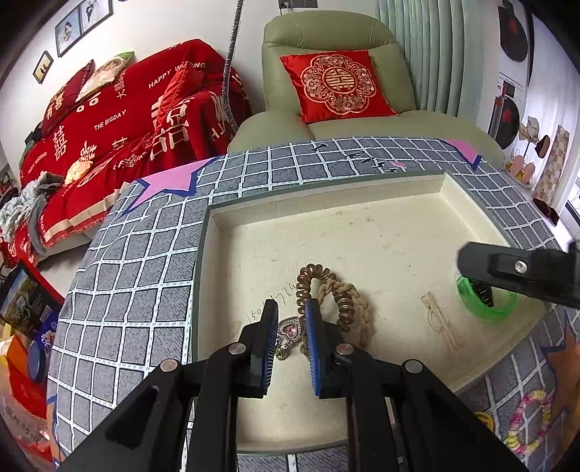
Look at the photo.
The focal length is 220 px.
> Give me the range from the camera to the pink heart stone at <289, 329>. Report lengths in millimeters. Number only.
149
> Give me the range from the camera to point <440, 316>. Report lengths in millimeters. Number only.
143
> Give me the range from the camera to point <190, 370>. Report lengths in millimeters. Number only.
65
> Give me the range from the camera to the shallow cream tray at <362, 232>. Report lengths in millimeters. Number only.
210
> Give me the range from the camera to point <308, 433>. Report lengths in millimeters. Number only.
106
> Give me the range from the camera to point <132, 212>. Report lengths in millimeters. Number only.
287
